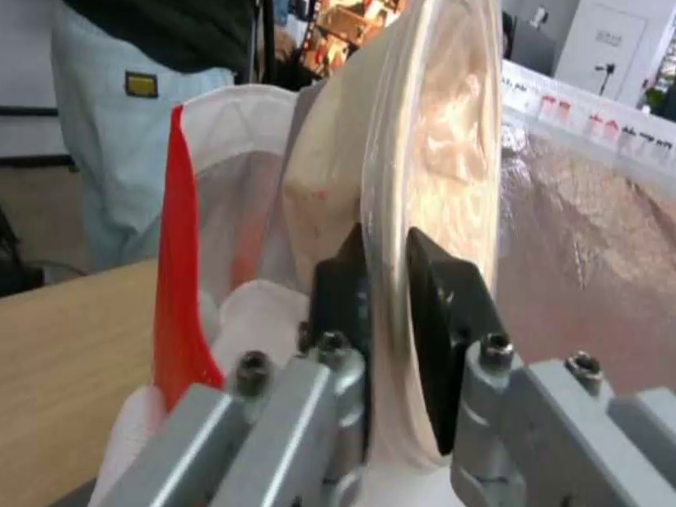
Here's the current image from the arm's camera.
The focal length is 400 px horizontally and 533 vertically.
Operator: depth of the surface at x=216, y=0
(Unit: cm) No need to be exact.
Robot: 72 cm.
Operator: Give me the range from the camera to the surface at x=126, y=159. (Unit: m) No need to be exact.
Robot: 0.73 m.
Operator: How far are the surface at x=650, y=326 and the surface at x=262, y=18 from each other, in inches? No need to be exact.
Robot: 36 in.
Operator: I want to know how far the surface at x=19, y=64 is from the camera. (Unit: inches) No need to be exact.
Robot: 78 in.
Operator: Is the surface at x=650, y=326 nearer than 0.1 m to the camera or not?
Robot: No.
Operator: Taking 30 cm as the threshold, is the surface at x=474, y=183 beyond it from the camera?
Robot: No.
